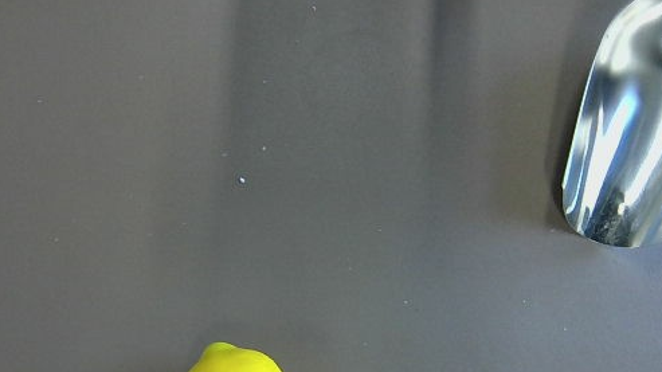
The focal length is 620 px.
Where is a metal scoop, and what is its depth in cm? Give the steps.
Pixel: (633, 179)
Opposite edges: (633, 2), (633, 246)
Span in the image = 246 − 2 = 244 px
Actual span ≈ 13.7 cm
Distance from the camera = focal length × actual span ÷ span in the image = 620 × 13.7 ÷ 244 = 34.8 cm
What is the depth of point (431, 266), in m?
0.362
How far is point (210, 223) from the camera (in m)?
0.372
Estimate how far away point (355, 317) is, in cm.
35.9
